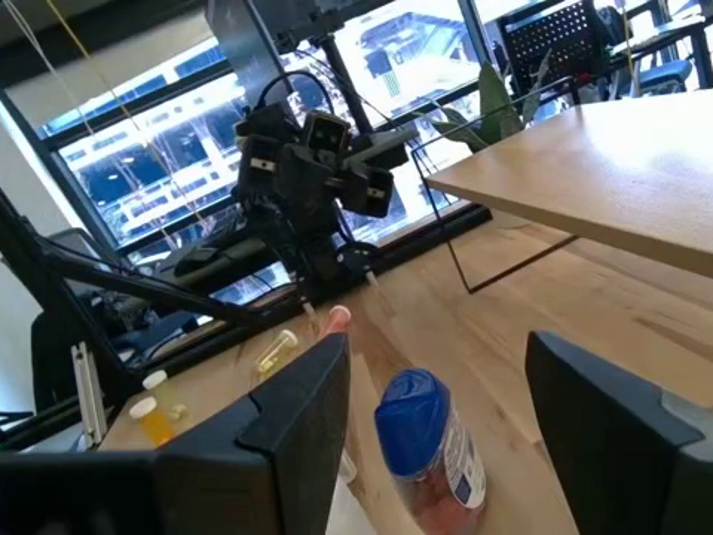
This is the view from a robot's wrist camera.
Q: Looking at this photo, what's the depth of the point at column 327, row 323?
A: 63.7 cm or so.
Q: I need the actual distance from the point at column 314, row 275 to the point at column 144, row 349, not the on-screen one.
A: approx 30.0 cm
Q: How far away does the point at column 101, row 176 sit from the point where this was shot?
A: Somewhere near 303.4 cm.
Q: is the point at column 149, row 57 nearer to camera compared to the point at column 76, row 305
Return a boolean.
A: False
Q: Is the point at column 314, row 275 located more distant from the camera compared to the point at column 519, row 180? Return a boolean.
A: True
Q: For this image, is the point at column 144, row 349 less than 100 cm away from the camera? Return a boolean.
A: True
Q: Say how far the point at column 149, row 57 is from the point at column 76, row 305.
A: Roughly 266.7 cm.
